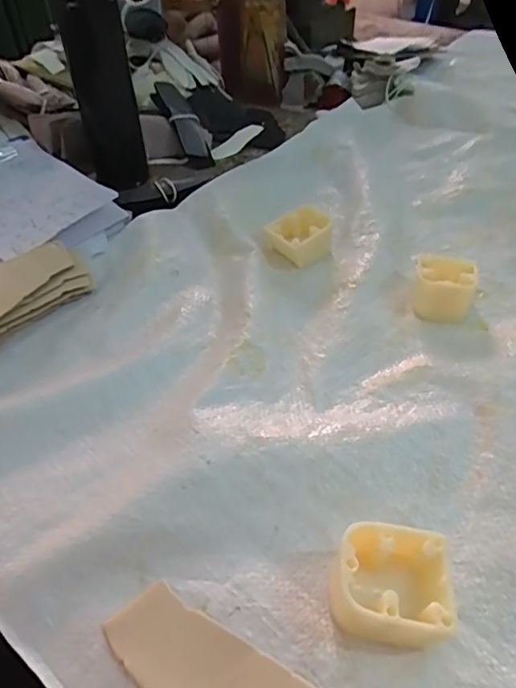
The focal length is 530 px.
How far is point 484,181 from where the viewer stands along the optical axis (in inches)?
24.18

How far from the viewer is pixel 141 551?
298mm

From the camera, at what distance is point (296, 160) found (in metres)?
0.672

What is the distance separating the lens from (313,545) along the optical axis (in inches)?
12.00

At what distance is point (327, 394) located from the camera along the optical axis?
0.386 m

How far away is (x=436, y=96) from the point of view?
2.470 ft

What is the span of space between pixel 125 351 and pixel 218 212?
0.214m

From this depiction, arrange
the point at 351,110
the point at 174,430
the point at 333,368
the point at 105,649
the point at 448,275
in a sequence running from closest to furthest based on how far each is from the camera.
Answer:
the point at 105,649 → the point at 174,430 → the point at 333,368 → the point at 448,275 → the point at 351,110

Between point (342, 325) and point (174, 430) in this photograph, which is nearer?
point (174, 430)

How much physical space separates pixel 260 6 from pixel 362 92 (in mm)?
196

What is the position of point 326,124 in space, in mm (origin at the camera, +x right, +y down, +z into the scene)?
(97, -309, 744)

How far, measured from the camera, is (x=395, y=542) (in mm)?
278

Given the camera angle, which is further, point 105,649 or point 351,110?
point 351,110

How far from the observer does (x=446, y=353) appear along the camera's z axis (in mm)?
414

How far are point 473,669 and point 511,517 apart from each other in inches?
3.42

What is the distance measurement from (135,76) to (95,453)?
675mm

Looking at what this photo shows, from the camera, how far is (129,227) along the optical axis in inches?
21.61

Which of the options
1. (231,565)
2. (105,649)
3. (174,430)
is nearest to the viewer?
(105,649)

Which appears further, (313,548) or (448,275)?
(448,275)

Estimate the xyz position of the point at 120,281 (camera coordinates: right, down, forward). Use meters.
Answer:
(-0.127, -0.058, 0.490)

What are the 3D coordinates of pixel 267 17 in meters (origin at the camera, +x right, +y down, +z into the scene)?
(0.014, -0.483, 0.780)

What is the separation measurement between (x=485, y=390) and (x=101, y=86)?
0.526 metres

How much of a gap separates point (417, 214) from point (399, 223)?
3.2cm
